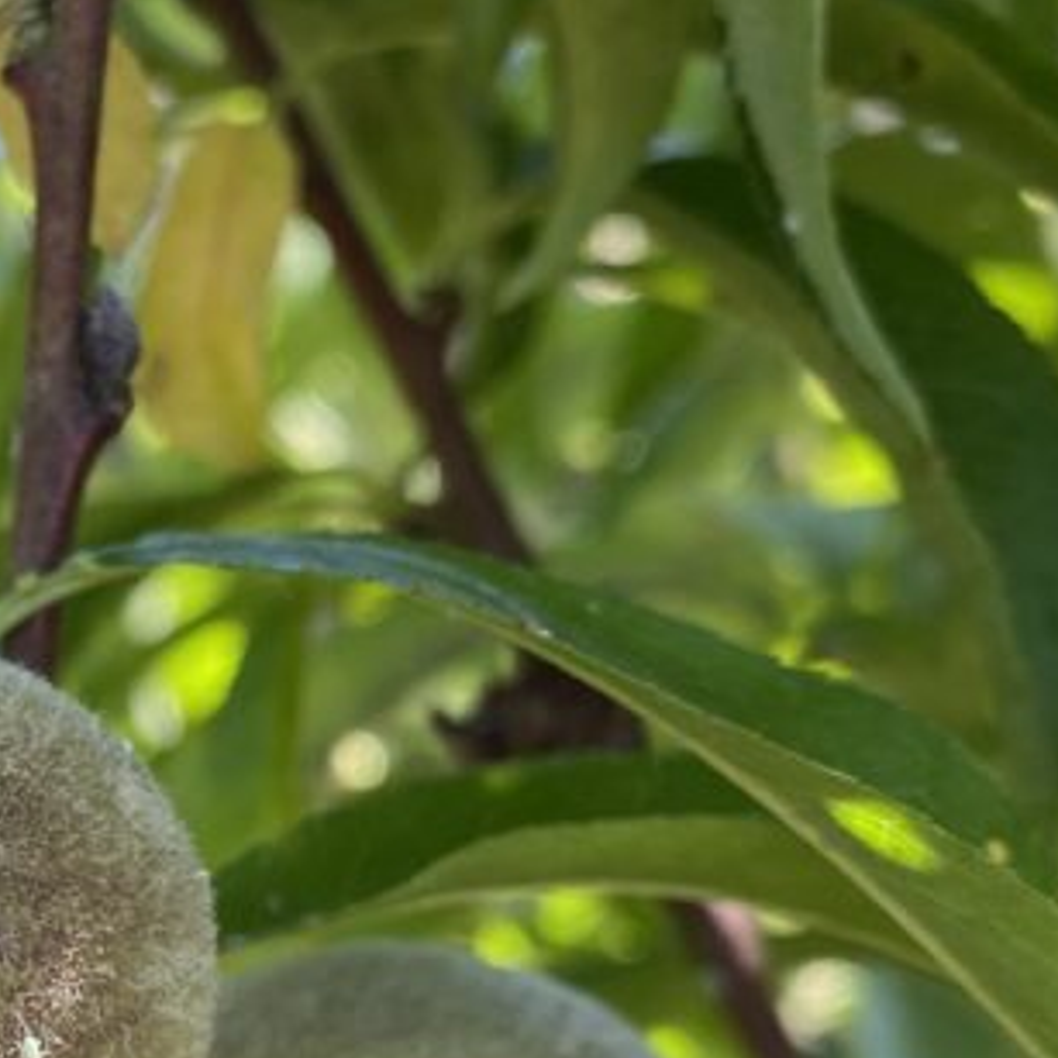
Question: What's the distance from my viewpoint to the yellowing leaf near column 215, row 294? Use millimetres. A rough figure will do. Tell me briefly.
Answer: Looks like 241 mm.

